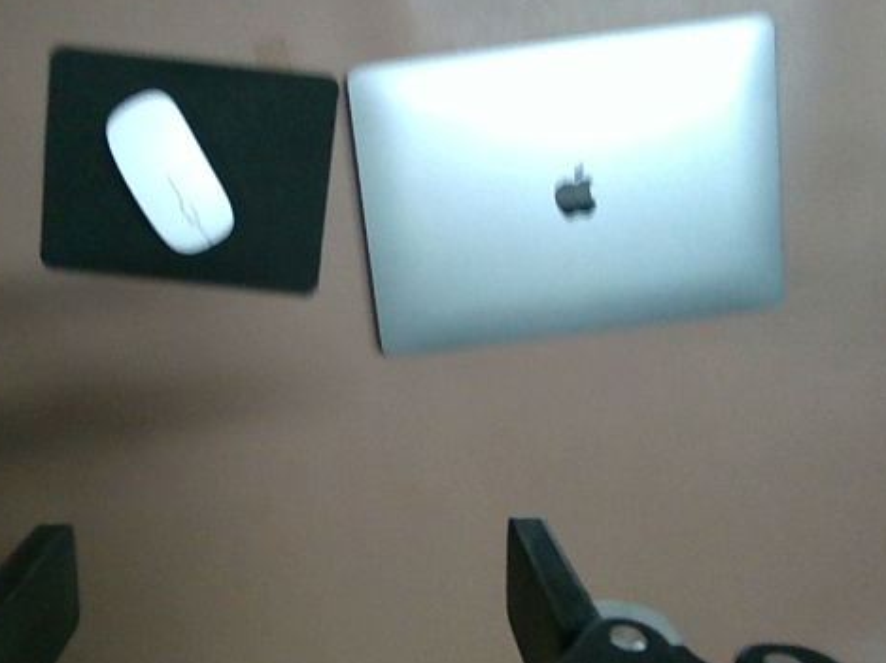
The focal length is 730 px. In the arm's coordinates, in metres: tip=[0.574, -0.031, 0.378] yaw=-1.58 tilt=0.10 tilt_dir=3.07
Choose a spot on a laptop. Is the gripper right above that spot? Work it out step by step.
Laptop: pixel (565, 186)
Going straight down, the gripper lands at: (331, 249)
Offset right in the image ≈ 0.171 m
Offset up in the image ≈ 0.044 m
Image right, in the arm's axes = (cos(yaw), sin(yaw)) = (cos(-1.58), sin(-1.58)) = (-0.009, -1.000)
Image up, in the arm's axes = (-sin(yaw), cos(yaw)) = (1.000, -0.009)
Move = offset right * image right + offset up * image up = 0.171 * (-0.009, -1.000) + 0.044 * (1.000, -0.009) = (0.042, -0.171) m
Goal = tip + move = (0.574, -0.031) + (0.042, -0.171) = (0.616, -0.202) m
Distance to move = sqrt(0.042^2 + (-0.171)^2) = 0.176 m
Lined up (within 0.02 m)? 0.176 >= 0.02, so no
